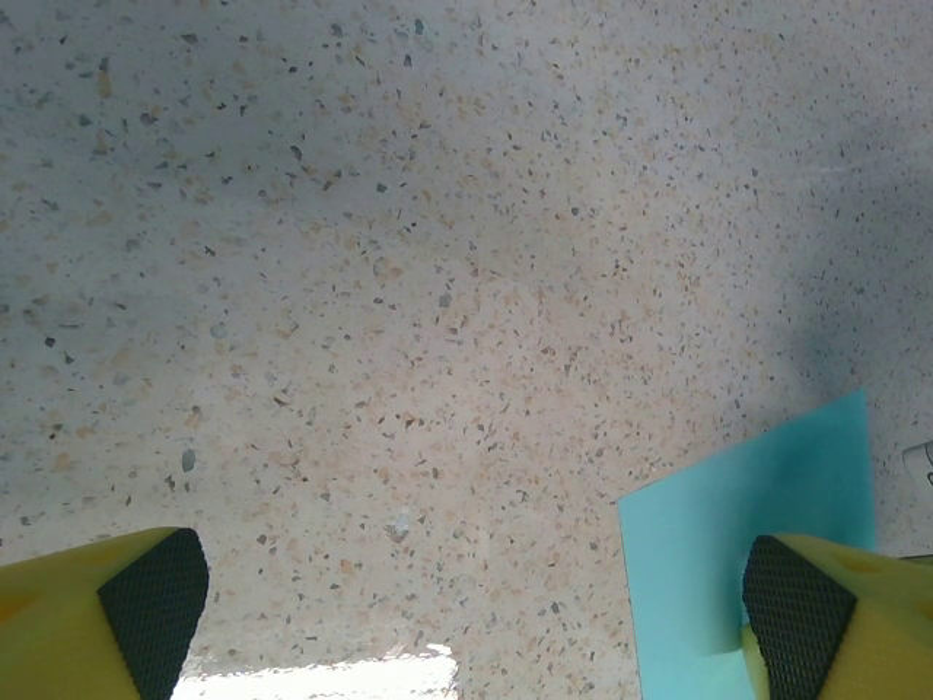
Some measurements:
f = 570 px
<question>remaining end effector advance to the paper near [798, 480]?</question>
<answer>Approx. 0.156 m.</answer>
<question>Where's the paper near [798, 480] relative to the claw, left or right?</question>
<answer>Looks like right.</answer>
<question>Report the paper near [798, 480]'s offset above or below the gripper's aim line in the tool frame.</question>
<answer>Go 0.113 m down.</answer>
